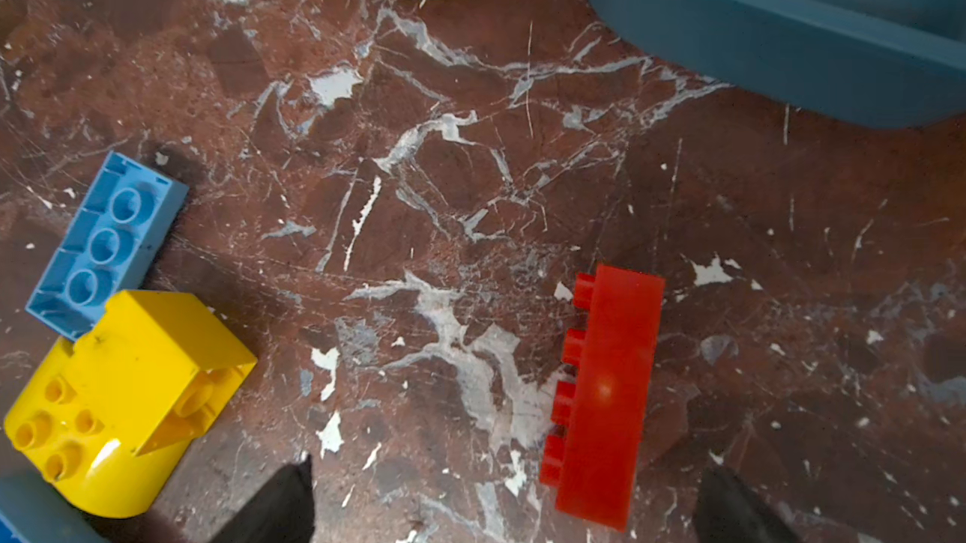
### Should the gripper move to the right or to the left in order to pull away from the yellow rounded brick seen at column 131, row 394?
right

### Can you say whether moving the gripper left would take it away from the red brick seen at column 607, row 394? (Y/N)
Y

